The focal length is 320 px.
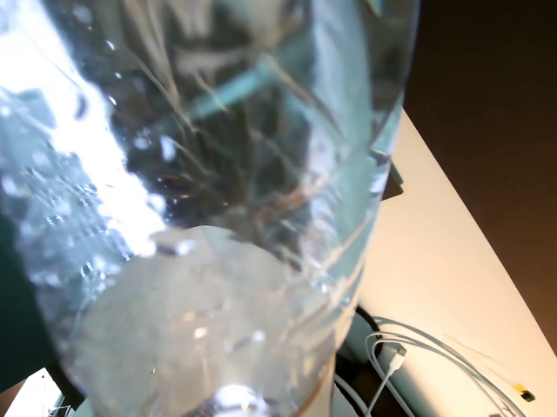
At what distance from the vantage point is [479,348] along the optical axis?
10.41 inches

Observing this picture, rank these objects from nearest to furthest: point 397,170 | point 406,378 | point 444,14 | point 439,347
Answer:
point 444,14 < point 397,170 < point 439,347 < point 406,378

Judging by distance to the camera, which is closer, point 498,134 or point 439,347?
point 498,134

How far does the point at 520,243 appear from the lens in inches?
7.63

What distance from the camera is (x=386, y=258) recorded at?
29.8 centimetres

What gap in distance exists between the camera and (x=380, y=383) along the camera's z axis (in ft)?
1.299

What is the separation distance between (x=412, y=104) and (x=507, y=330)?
6.72 inches

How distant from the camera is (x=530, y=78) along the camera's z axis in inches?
5.70

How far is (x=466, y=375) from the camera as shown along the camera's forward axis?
29.2 centimetres

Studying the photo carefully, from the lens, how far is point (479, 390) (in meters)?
0.289

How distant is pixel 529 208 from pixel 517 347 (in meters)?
0.116

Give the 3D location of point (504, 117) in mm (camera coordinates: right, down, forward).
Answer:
(117, -55, 164)

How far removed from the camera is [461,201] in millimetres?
210

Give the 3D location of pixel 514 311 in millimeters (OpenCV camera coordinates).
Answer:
(164, 55, 220)

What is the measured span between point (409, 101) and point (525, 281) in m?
0.131

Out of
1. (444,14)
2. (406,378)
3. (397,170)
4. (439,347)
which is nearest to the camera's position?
(444,14)

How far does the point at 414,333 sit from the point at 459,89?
0.763 feet

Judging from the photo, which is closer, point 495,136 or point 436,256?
point 495,136

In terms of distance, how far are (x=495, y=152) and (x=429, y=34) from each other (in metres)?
0.071

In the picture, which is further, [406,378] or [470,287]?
[406,378]

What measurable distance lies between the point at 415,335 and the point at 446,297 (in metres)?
0.077

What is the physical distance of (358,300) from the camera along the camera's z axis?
1.221 ft

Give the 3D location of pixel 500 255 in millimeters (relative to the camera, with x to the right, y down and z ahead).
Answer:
(147, 17, 209)
